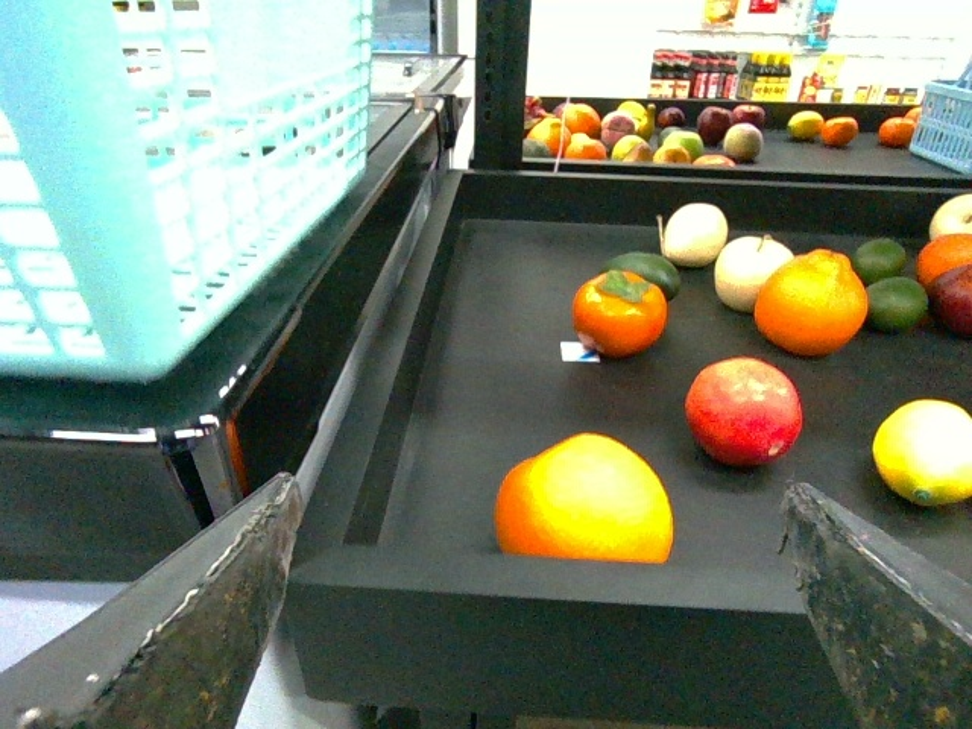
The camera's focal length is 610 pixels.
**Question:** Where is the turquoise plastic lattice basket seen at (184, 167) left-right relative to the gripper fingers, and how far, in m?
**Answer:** For the turquoise plastic lattice basket seen at (184, 167): 0.111 metres left.

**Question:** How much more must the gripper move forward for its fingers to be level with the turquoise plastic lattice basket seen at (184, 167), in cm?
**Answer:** Approx. 13.4 centimetres.

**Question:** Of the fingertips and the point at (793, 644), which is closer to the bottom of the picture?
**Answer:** The point at (793, 644) is nearer the bottom of the picture than the fingertips.

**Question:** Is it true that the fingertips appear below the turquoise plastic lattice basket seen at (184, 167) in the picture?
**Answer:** Yes.

